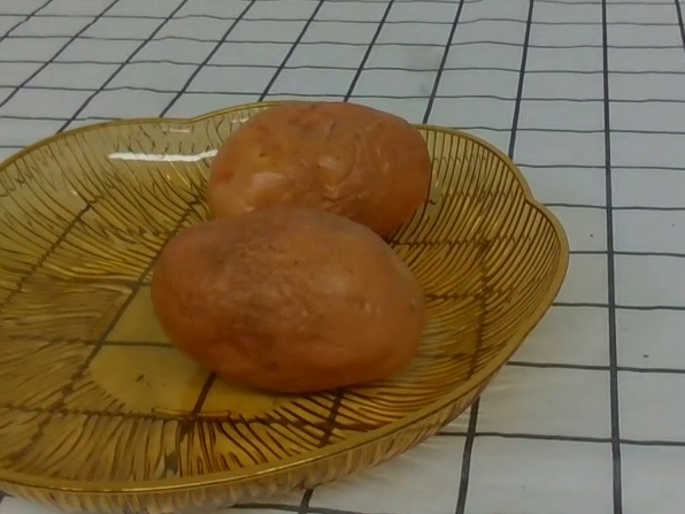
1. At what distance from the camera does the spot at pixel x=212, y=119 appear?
Approximately 48.0 centimeters
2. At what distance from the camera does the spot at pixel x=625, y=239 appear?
Approximately 44.0 centimeters
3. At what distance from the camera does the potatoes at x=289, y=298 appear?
Approximately 33.0 centimeters
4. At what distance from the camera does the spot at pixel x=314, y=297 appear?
Approximately 33.0 centimeters
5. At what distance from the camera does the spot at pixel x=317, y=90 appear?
Approximately 61.4 centimeters
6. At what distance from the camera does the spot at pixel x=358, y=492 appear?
Approximately 32.3 centimeters
